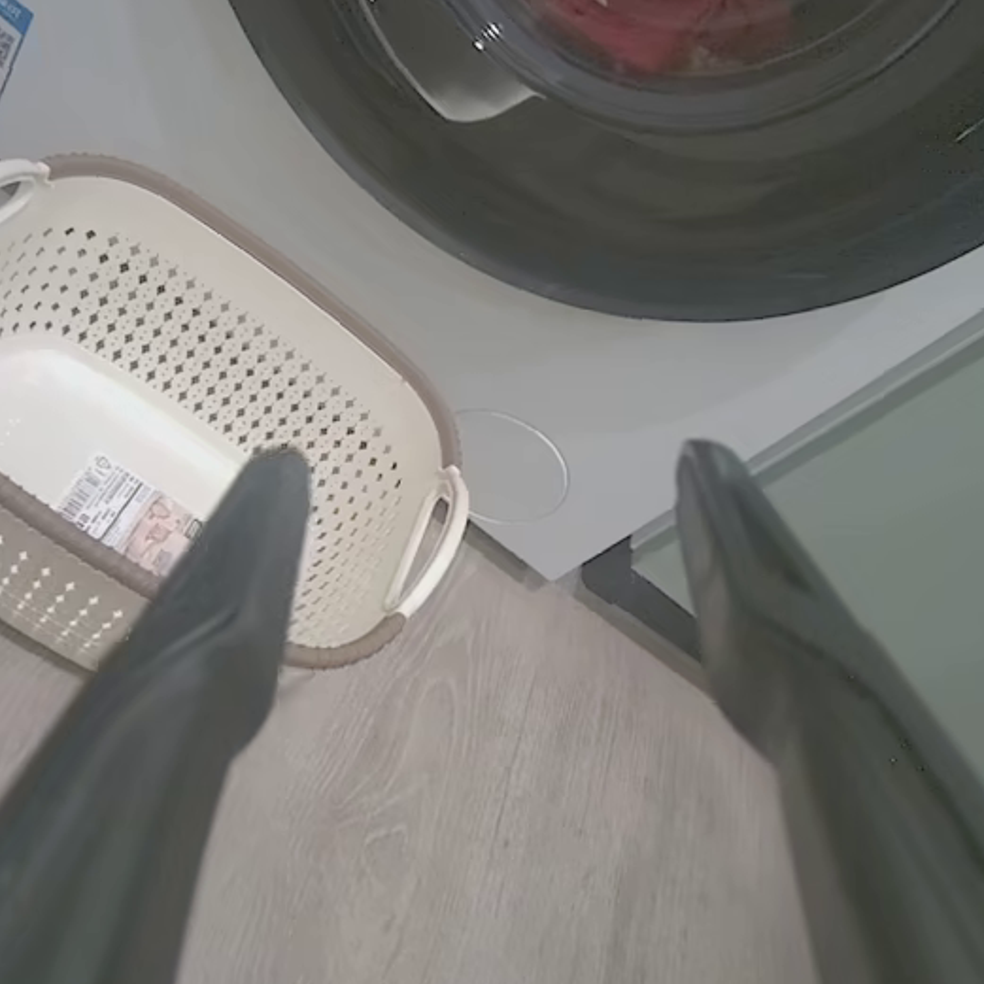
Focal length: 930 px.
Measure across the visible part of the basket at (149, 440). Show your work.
Physical size ≈ 26.7 cm
Opposite edges: (11, 624), (282, 263)
Size in the image = √((282 - 11)² + (624 - 263)²) = 451 px
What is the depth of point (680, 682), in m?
0.89
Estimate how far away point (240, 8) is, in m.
0.51
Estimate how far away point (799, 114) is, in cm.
50.6
